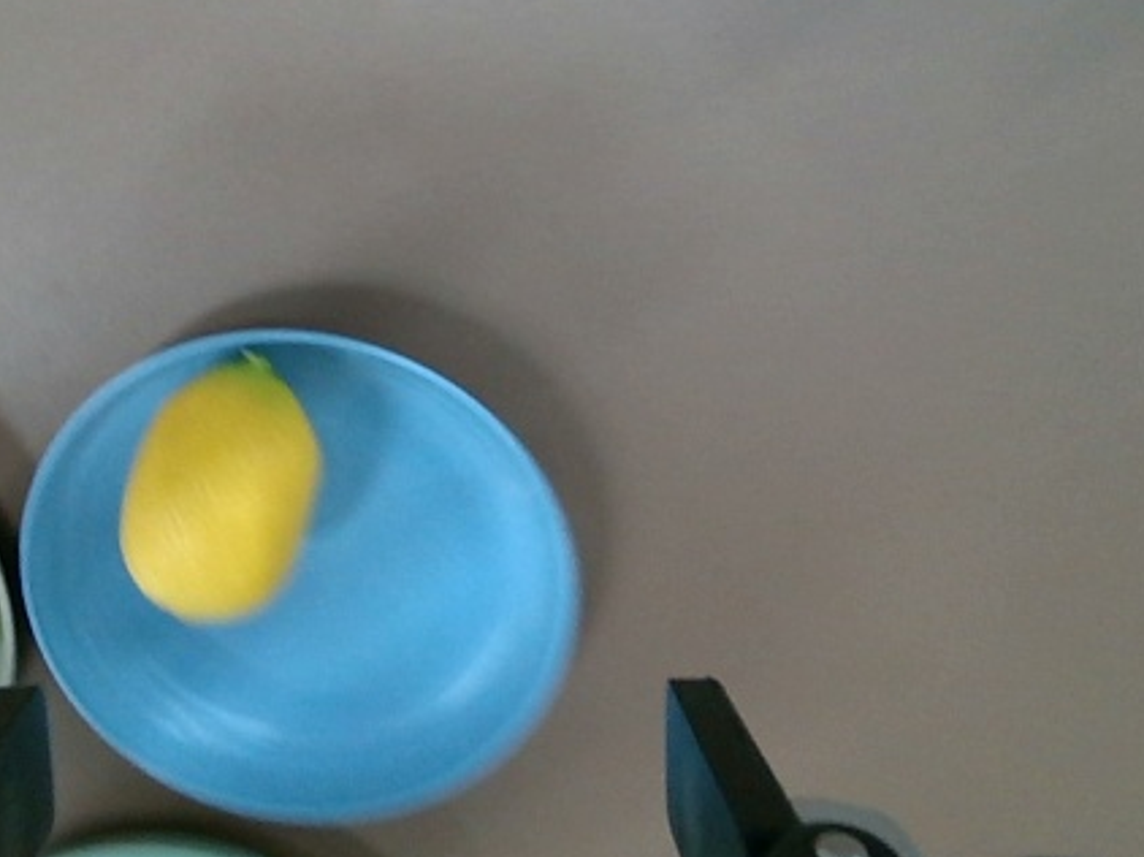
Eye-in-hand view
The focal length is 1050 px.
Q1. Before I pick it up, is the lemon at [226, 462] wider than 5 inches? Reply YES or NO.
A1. NO

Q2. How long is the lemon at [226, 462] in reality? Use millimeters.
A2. about 90 millimeters

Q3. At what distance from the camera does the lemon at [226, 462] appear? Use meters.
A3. about 0.337 meters

